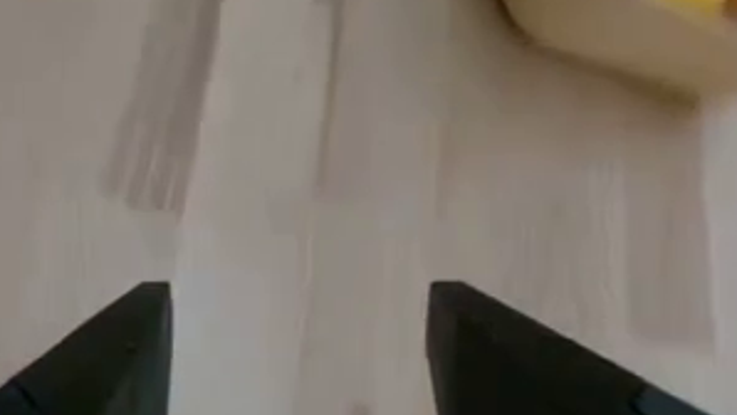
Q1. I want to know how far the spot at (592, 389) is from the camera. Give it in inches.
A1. 3.1 inches

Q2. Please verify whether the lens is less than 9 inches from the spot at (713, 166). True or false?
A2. false

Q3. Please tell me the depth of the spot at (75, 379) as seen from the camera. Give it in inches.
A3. 2.9 inches

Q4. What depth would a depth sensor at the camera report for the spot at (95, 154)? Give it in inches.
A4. 9.3 inches

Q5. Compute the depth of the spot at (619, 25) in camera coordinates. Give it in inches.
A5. 12.7 inches

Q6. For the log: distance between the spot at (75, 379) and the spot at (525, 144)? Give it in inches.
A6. 11.1 inches

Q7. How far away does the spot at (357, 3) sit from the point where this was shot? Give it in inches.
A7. 12.2 inches

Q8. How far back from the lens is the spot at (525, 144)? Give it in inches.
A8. 13.2 inches

